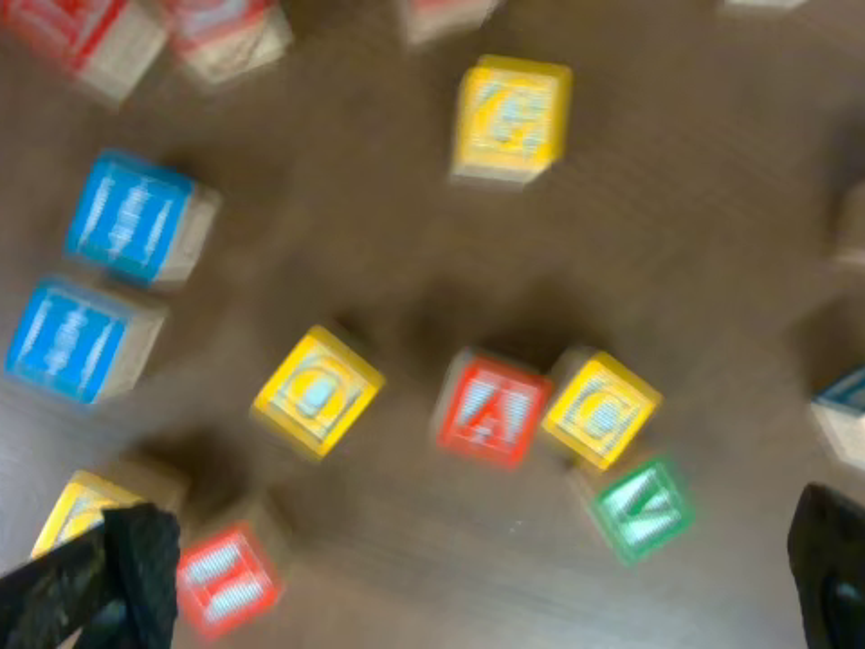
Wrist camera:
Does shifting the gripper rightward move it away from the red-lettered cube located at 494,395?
No
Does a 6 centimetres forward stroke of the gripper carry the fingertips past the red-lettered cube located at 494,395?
No
